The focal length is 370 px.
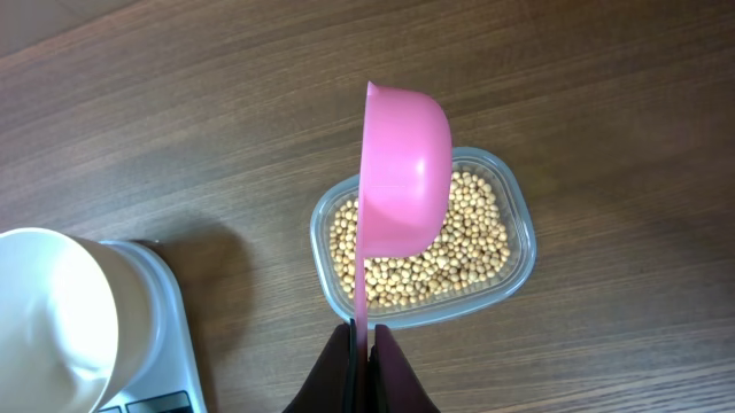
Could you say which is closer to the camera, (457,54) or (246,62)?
(457,54)

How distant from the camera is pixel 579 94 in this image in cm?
33.7

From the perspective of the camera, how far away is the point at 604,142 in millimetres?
329

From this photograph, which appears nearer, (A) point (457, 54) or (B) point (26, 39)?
(A) point (457, 54)

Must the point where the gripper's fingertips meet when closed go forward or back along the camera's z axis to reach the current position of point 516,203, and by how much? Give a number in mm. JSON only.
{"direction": "forward", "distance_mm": 172}

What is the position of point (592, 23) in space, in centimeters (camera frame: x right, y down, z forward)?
(21.2, -16.9, 34.2)

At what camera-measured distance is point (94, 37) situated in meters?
0.431

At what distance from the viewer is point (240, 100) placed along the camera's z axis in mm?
391

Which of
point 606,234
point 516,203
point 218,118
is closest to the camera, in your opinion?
point 516,203

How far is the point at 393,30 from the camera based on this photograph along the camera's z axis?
372 millimetres

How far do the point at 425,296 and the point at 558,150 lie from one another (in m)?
0.182

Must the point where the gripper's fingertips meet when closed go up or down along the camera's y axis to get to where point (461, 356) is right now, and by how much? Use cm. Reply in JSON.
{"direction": "down", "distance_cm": 9.9}

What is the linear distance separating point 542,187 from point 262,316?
29.0 centimetres

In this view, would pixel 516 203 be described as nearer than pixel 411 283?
Yes

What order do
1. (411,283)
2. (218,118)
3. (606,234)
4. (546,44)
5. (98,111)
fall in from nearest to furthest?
(411,283) < (606,234) < (546,44) < (218,118) < (98,111)

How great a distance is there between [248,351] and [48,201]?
0.291m

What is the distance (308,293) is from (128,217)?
8.55 inches

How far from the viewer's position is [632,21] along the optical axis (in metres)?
0.336

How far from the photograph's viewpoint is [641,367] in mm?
307

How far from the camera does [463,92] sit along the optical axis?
354 mm

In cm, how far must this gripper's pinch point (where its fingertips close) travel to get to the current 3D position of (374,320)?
19.1

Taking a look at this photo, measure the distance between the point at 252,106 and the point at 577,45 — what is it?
1.053ft

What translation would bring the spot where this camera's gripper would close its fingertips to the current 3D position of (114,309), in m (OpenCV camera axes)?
(-0.185, 0.042, 0.179)

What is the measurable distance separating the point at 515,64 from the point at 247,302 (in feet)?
1.130

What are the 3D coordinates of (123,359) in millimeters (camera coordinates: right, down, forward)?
(-184, 118, 282)

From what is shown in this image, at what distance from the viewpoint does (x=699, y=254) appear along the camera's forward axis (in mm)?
308

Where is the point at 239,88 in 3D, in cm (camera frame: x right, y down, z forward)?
(-13.1, -12.4, 39.3)
